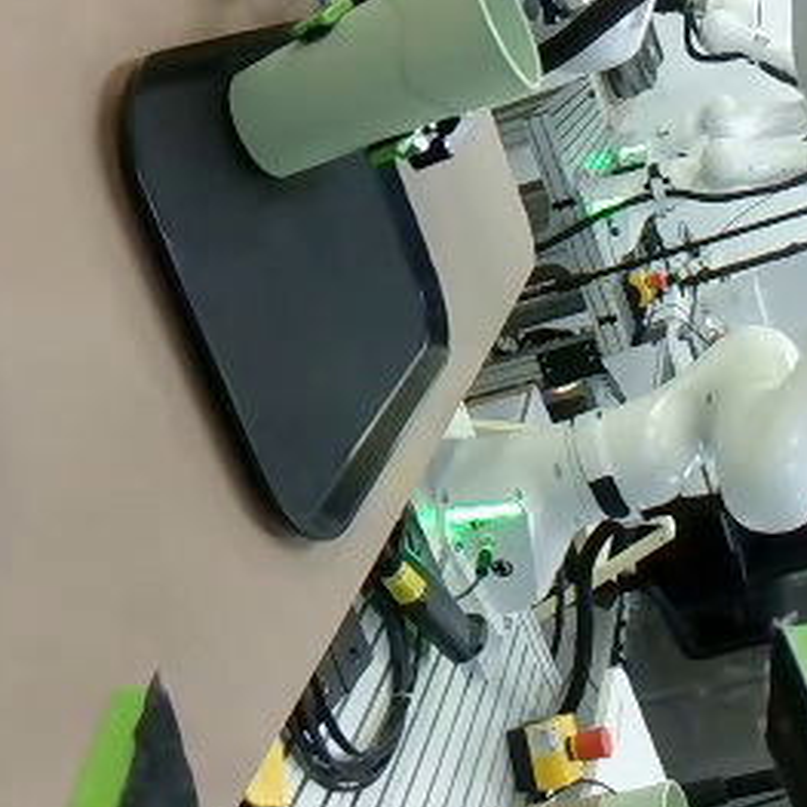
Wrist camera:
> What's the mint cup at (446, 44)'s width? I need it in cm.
6.8 cm.
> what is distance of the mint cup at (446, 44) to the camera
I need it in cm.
54.4 cm.
